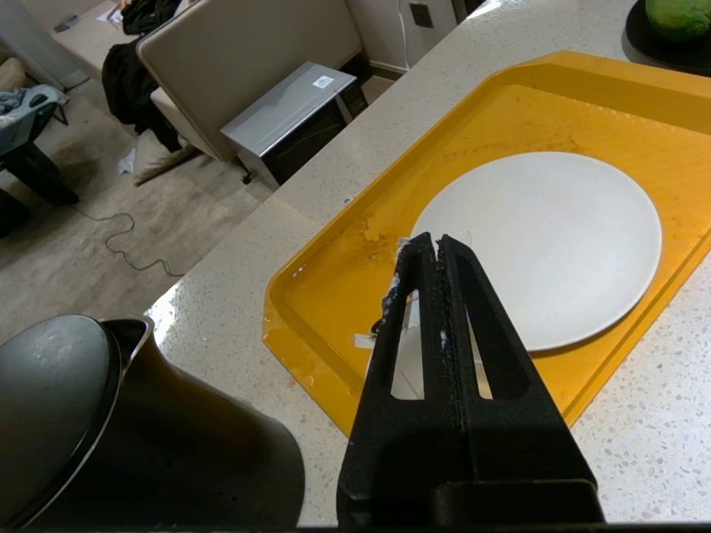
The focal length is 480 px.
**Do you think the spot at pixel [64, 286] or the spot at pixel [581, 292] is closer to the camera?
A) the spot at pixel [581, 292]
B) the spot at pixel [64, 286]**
A) the spot at pixel [581, 292]

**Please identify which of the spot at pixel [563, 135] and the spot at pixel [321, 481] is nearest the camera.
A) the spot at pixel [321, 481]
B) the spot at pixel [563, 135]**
A) the spot at pixel [321, 481]

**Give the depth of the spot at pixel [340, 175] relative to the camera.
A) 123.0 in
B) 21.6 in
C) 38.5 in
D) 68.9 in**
B) 21.6 in

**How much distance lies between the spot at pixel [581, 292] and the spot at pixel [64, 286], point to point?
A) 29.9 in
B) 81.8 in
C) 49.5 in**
B) 81.8 in

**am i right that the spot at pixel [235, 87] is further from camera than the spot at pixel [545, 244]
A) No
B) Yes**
B) Yes

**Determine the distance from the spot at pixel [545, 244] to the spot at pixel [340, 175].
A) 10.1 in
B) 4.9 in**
A) 10.1 in

